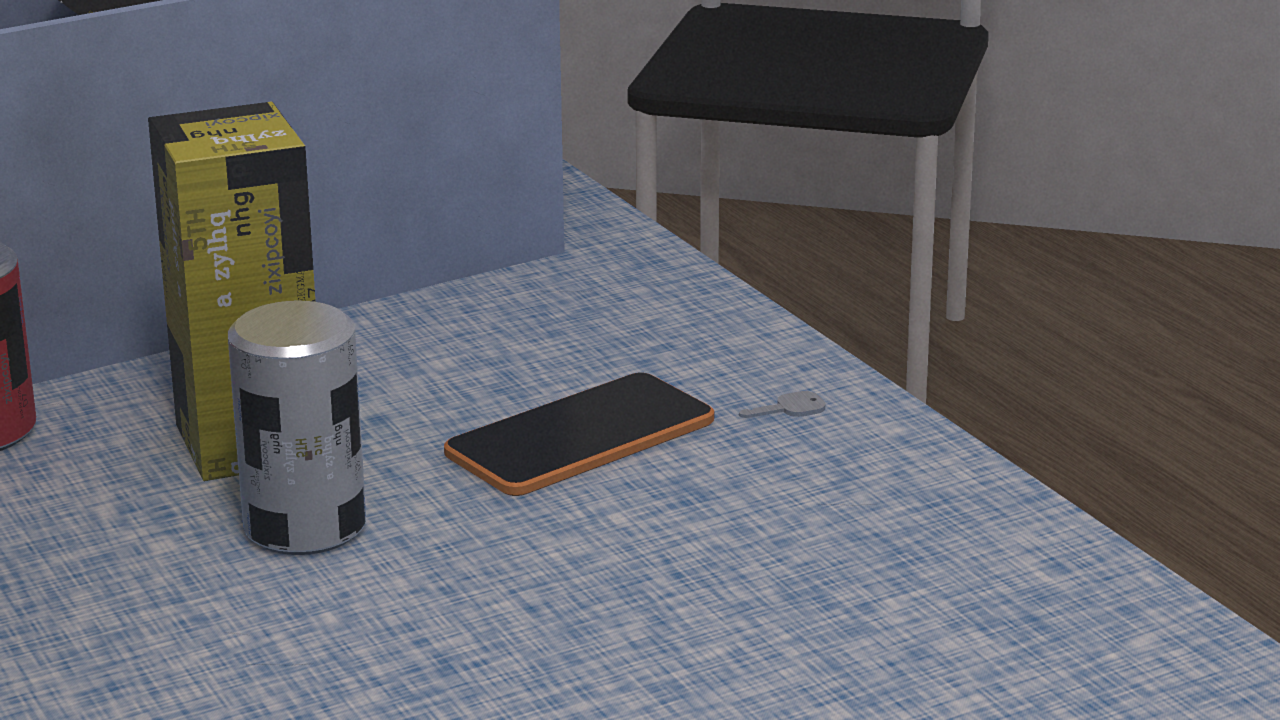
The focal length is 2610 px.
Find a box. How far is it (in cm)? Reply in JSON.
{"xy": [225, 252], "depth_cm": 141.2}
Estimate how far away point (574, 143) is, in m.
4.399
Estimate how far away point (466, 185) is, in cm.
169.4
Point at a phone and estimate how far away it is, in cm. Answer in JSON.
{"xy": [577, 433], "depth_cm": 149.7}
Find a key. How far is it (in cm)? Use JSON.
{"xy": [790, 405], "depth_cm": 153.9}
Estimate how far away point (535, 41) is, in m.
1.683
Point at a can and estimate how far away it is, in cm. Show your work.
Pixel: (297, 426)
Endpoints: (289, 301), (304, 554)
Span in pixels = √((304 − 289)² + (554 − 301)²) = 253 px
Physical span ≈ 13.4 cm
Depth = focal length × physical span / span in pixels = 2610 × 13.4 / 253 = 138.2 cm
